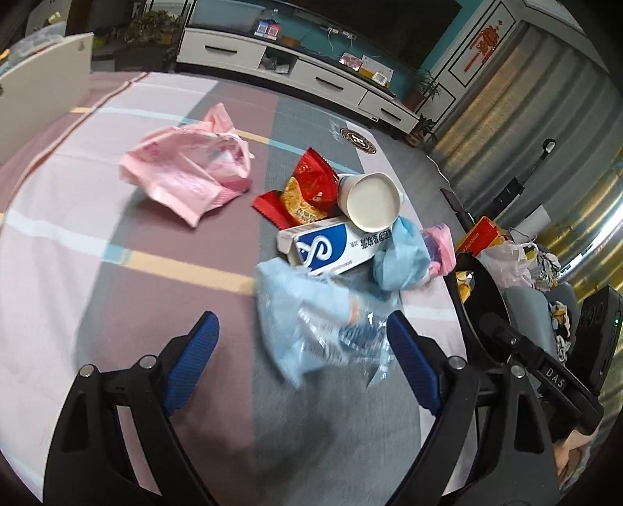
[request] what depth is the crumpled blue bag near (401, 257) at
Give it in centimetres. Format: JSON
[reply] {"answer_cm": 18.2}
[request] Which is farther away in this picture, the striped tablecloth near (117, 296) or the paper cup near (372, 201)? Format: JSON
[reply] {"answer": "paper cup"}
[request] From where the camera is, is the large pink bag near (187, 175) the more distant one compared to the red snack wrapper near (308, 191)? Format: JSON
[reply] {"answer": false}
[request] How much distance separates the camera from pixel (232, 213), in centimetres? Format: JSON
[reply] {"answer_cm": 20.7}
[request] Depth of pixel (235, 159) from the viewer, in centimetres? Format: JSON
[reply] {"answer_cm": 20.0}
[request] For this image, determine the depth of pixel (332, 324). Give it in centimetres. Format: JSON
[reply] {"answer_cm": 14.2}
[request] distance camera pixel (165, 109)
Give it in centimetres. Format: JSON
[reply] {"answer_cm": 25.3}
